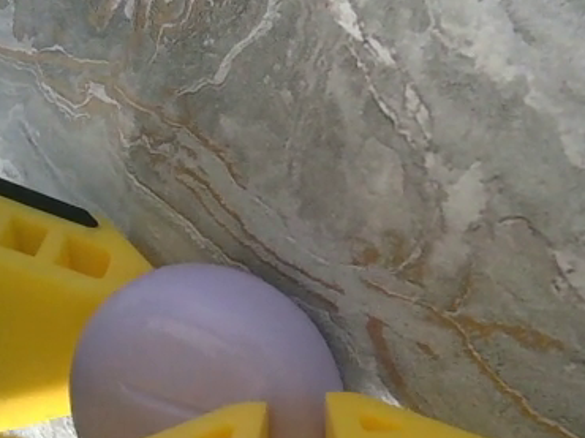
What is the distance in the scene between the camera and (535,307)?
0.08 m

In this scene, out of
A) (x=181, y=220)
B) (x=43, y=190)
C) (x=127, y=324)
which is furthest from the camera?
(x=43, y=190)

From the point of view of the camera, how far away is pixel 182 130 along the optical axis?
0.392 feet

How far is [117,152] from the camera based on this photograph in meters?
0.14

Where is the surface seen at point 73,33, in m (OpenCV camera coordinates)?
(-0.049, -0.041, 0.135)

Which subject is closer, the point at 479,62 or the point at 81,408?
the point at 479,62

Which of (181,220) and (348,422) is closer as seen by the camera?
(348,422)

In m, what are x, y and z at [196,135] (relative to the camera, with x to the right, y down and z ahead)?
(-0.018, -0.016, 0.117)

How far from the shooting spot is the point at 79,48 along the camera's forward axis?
13.5 cm

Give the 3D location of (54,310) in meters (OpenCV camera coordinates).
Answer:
(-0.044, 0.017, 0.116)

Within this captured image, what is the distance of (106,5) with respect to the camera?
125 millimetres

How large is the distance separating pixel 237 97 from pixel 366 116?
0.03 m

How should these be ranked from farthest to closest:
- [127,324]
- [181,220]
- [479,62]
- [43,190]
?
[43,190] → [181,220] → [127,324] → [479,62]

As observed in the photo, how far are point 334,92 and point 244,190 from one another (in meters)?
0.03

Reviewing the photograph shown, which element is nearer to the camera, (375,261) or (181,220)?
(375,261)

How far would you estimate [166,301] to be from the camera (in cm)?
10.0

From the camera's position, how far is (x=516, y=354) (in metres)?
0.09

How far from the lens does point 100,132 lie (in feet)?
0.45

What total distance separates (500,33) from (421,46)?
1.1cm

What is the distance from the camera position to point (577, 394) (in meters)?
0.08

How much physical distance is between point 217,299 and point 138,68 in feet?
0.17
